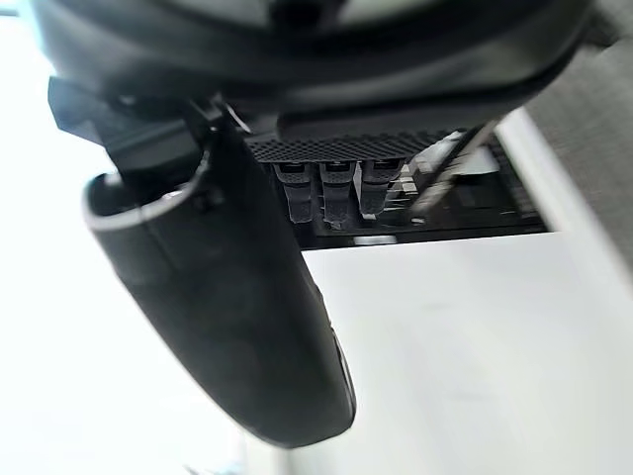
point (523, 134) z-depth: 74 centimetres
farther object (point (279, 149) | point (253, 365)): point (279, 149)
estimated depth of point (385, 105): 5 centimetres
real distance point (174, 139) to point (406, 141): 6 centimetres
greater camera distance (point (406, 141), point (174, 139)): point (406, 141)
point (318, 360) camera depth: 7 centimetres
